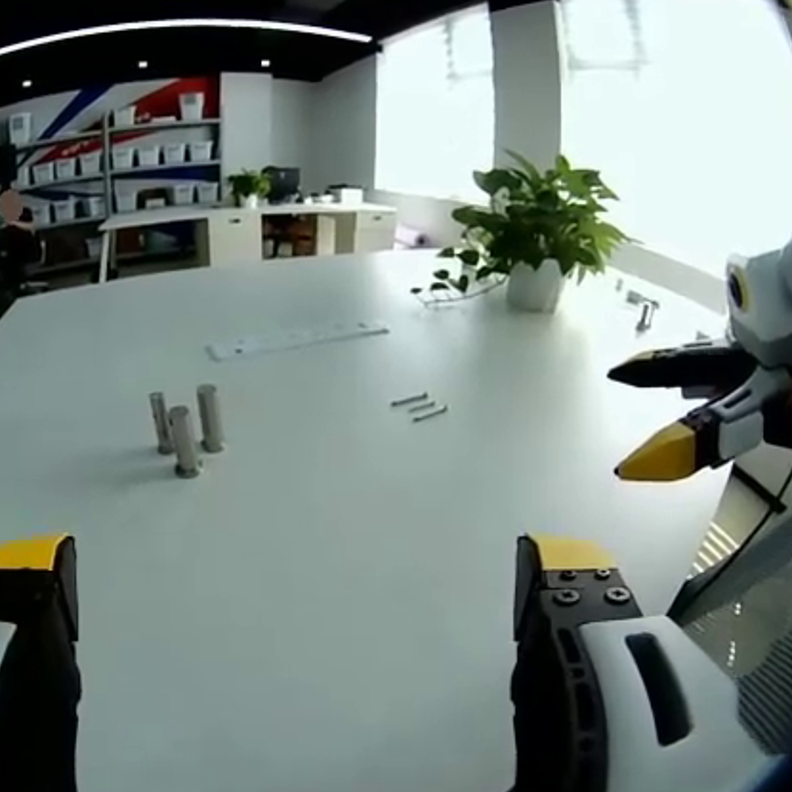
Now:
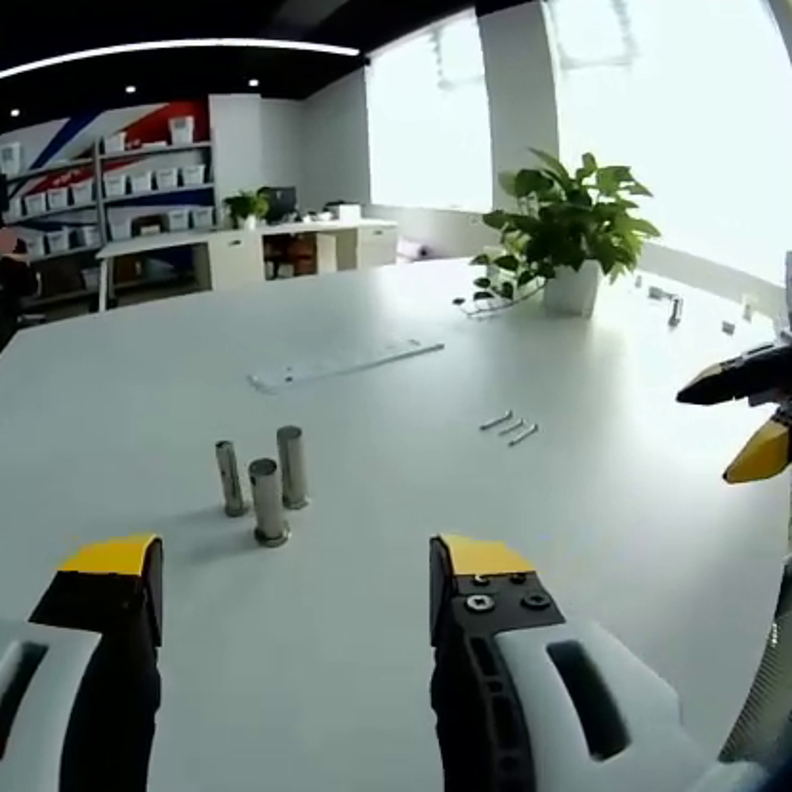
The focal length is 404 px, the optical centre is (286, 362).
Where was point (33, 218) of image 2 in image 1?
[40, 187]
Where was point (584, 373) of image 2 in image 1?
[522, 365]
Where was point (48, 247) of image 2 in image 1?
[54, 215]
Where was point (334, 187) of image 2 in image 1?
[340, 170]
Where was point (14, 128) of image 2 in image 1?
[25, 98]
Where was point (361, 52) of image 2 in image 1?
[374, 39]
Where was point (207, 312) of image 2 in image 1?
[188, 288]
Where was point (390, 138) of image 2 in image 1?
[396, 125]
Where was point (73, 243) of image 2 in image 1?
[79, 213]
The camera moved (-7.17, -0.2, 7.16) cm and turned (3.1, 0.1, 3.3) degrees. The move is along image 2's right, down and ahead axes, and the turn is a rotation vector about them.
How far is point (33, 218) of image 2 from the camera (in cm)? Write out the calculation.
Match in image 1: (40, 187)
Lens distortion: too large to triangulate
Depth by eye ≈ 439.7 cm
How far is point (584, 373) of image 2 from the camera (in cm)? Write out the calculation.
Match in image 1: (522, 365)
Lens distortion: too large to triangulate
Depth by eye ≈ 46.0 cm
